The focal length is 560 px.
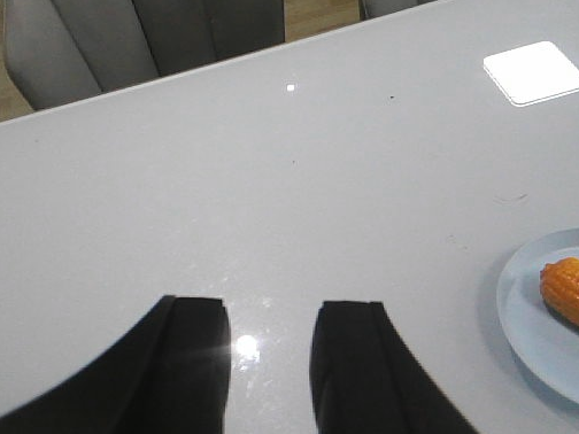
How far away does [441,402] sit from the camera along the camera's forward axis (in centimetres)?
8.6

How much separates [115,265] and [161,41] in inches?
24.06

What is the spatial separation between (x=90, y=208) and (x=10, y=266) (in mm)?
112

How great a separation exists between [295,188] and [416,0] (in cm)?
53.6

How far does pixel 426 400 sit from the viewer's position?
0.086m

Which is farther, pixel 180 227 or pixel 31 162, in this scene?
pixel 31 162

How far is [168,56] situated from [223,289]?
67.5cm

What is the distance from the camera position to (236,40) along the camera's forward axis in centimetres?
107.2

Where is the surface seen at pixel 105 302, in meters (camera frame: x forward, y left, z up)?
(0.605, 0.199, -0.092)

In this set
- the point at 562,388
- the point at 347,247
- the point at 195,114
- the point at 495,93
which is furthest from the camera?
the point at 195,114

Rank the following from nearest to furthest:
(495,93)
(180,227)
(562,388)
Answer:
(562,388)
(180,227)
(495,93)

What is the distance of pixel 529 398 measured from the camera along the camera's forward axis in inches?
19.02

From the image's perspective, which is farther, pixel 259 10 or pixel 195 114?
pixel 259 10

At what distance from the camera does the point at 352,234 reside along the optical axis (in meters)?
0.615

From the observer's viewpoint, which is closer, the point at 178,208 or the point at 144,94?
the point at 178,208

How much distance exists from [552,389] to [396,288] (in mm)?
157

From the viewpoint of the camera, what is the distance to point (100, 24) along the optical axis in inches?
40.63

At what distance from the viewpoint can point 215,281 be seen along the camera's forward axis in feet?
1.973

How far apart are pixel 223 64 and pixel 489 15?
39.9 cm

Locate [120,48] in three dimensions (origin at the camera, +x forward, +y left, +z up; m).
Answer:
(1.066, 0.323, 0.321)

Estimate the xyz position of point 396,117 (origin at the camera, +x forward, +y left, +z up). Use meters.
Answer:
(0.723, -0.137, 0.127)

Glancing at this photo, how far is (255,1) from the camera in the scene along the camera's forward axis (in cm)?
100.5

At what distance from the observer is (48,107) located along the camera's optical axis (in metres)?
0.979
